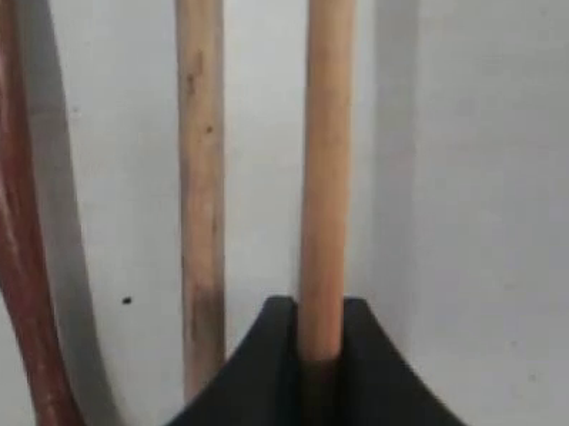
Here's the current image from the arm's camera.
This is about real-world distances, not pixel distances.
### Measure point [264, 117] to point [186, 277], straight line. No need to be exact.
4 centimetres

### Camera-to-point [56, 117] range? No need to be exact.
13 centimetres

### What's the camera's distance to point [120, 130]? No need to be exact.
13 centimetres

